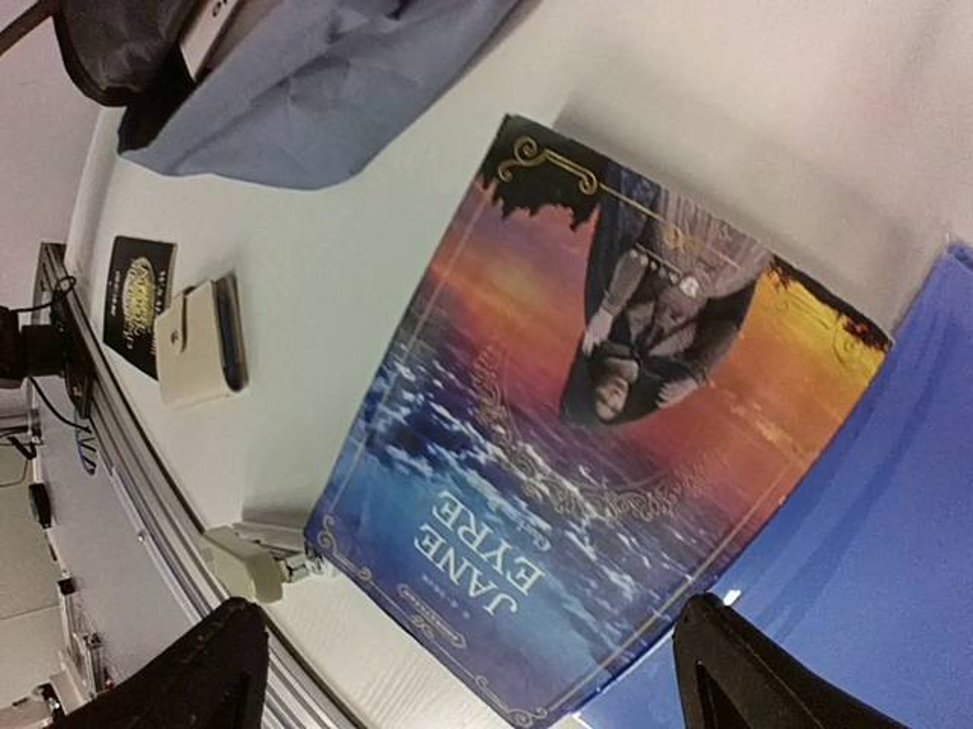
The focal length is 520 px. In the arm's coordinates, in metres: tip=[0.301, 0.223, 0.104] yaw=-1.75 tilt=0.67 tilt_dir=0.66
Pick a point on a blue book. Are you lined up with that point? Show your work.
Blue book: at (610, 386)
Where the gripper would land if lowered vertically: (612, 510)
Gap right in the picture ≈ -0.002 m
Gap up in the picture ≈ 0.042 m
Picture right, in the arm's axes = (cos(yaw), sin(yaw)) = (cos(-1.75), sin(-1.75)) = (-0.178, -0.984)
Picture up, in the arm's axes = (-sin(yaw), cos(yaw)) = (0.984, -0.178)
Move = gap right × picture right + gap up × picture up = -0.002 × (-0.178, -0.984) + 0.042 × (0.984, -0.178) = (0.042, -0.006) m
Target = tip + move = (0.301, 0.223) + (0.042, -0.006) = (0.343, 0.217) m
Length of the move = √(0.042² + (-0.006)²) = 0.042 m
Lined up (within 0.02 m)? 0.042 ≥ 0.02, so no
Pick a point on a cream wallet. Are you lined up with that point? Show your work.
Cream wallet: at (201, 365)
Where the gripper would land if lowered vertically: (612, 510)
Gap right in the picture ≈ -0.270 m
Gap up in the picture ≈ 0.046 m
Picture right, in the arm's axes = (cos(yaw), sin(yaw)) = (cos(-1.75), sin(-1.75)) = (-0.178, -0.984)
Picture up, in the arm's axes = (-sin(yaw), cos(yaw)) = (0.984, -0.178)
Move = gap right × picture right + gap up × picture up = -0.270 × (-0.178, -0.984) + 0.046 × (0.984, -0.178) = (0.093, 0.257) m
Target = tip + move = (0.301, 0.223) + (0.093, 0.257) = (0.394, 0.480) m
Length of the move = √(0.093² + 0.257²) = 0.273 m
Lined up (within 0.02 m)? 0.273 ≥ 0.02, so no
